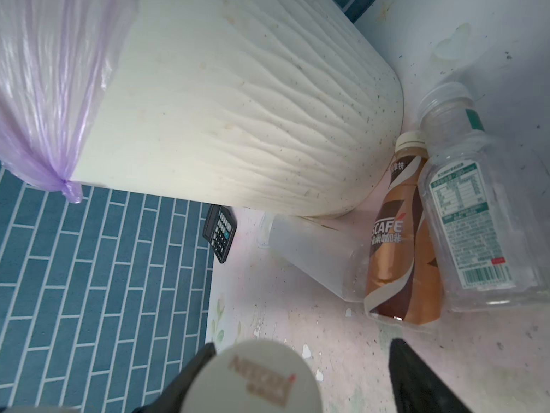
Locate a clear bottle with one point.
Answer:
[477,221]

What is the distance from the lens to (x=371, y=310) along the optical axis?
0.591 feet

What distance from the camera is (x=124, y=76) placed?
0.478 ft

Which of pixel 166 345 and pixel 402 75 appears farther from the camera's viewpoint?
pixel 166 345

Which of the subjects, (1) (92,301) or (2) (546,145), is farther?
(1) (92,301)

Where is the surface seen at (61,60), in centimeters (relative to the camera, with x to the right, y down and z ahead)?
(-10.5, -6.7, 13.5)

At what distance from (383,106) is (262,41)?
0.468ft

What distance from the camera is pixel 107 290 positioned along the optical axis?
0.685m

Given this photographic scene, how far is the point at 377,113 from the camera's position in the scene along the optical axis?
237 millimetres

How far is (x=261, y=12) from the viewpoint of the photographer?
165mm

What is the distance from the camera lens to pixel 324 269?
0.249m

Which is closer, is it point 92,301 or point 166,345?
point 92,301

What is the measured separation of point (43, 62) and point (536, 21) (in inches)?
13.02

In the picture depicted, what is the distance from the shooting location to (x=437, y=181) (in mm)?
161

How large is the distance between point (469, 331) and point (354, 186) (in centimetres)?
16.0

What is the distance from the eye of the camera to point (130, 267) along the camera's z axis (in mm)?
721

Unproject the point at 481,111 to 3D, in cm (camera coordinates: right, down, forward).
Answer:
(18.3, -7.9, 19.6)

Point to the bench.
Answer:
(506, 361)

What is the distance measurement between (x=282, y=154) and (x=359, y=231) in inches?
5.71
